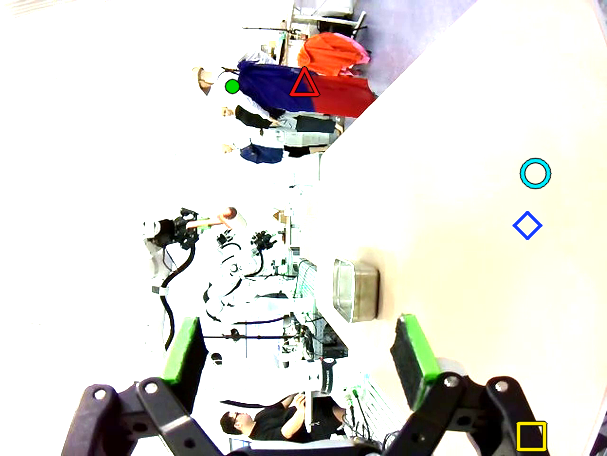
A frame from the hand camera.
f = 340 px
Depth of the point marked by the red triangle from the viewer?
2.33 m.
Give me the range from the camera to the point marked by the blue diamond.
0.28 m.
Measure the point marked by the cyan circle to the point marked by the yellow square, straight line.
0.28 m.
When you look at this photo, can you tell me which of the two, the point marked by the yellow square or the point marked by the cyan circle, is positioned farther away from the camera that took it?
The point marked by the cyan circle.
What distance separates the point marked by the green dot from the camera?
2.25 m.
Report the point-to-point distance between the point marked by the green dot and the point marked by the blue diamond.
2.33 m.
